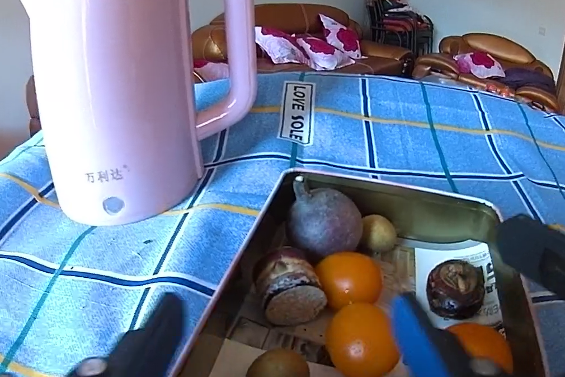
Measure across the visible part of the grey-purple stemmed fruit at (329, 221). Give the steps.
Actual span ≈ 4.6 cm
Endpoints: (288, 215), (363, 227)
Span in pixels = √((363 - 288)² + (227 - 215)²) = 76 px
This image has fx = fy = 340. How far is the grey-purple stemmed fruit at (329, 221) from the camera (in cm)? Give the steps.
Depth = focal length × actual span / span in pixels = 340 × 4.6 / 76 = 20.6 cm
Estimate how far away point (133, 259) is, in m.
0.213
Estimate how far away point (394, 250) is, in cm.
23.0
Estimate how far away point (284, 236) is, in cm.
21.4
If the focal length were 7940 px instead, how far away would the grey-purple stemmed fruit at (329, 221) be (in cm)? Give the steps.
Depth = focal length × actual span / span in pixels = 7940 × 4.6 / 76 = 480.6 cm
